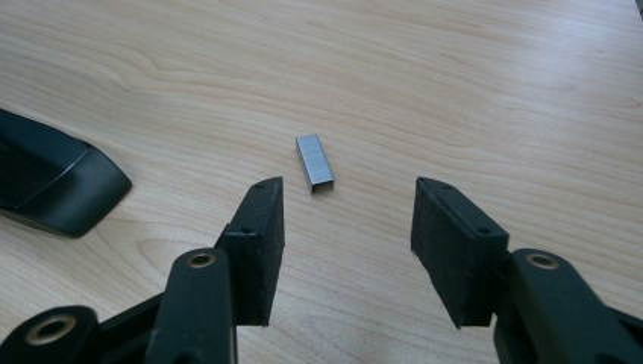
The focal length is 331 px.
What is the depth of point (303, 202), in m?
0.17
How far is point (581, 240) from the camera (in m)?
0.17
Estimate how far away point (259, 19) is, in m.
0.29
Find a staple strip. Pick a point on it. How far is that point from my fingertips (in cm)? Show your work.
Where the fingertips would meet: pixel (346, 201), depth ≈ 11.2 cm
Staple strip: pixel (315, 161), depth ≈ 17.8 cm
Forward = object depth - fingertip depth = 17.8 - 11.2 = 6.6 cm
Right of the fingertips ≈ -1.2 cm
Down from the fingertips ≈ -1.7 cm
Straight-line distance = sqrt(forward^2 + right^2 + down^2) = sqrt(6.6^2 + (-1.2)^2 + (-1.7)^2) = 6.9 cm
